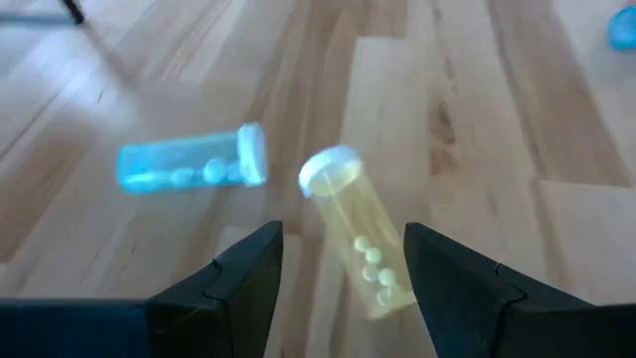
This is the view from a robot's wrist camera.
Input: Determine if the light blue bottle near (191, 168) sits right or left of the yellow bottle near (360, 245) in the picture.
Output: Left
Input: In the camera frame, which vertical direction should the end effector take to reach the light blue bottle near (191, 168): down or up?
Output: Up
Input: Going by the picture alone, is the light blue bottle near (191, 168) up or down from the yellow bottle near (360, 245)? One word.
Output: Up
